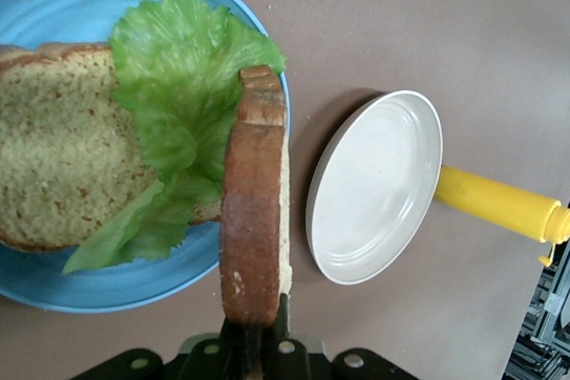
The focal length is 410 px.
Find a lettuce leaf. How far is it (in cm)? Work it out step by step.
Pixel: (181, 111)
Opposite edges: (156, 258), (207, 2)
Size in pixels = √((207 - 156)² + (258 - 2)²) = 261 px
Actual size ≈ 14.4 cm
Distance = focal length × actual size / size in pixels = 410 × 14.4 / 261 = 22.6 cm
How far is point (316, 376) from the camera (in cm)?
11.1
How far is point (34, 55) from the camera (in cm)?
18.6
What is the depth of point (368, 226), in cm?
44.3
